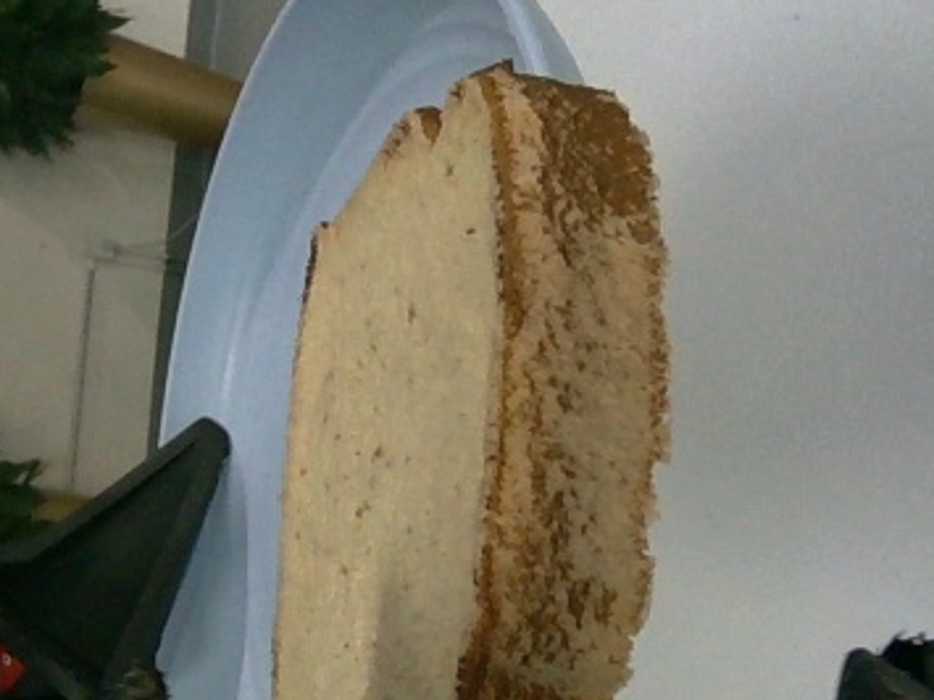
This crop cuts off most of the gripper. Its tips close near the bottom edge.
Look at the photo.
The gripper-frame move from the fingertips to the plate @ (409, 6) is 0 cm left, 4 cm up and 14 cm forward.
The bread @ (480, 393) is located 3 cm from the end effector's fingertips.
